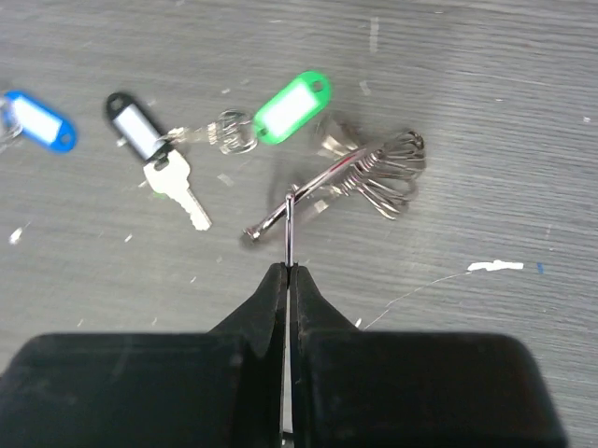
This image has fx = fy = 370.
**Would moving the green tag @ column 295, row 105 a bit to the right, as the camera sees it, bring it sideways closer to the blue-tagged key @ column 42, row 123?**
no

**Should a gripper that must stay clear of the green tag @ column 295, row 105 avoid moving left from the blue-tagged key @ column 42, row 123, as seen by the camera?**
no

